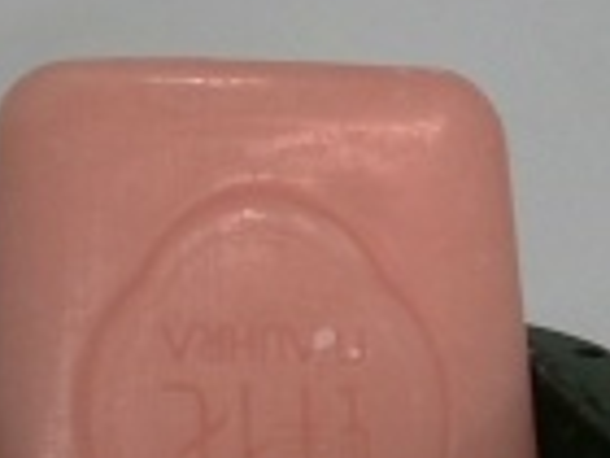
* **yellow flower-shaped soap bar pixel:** not in the image
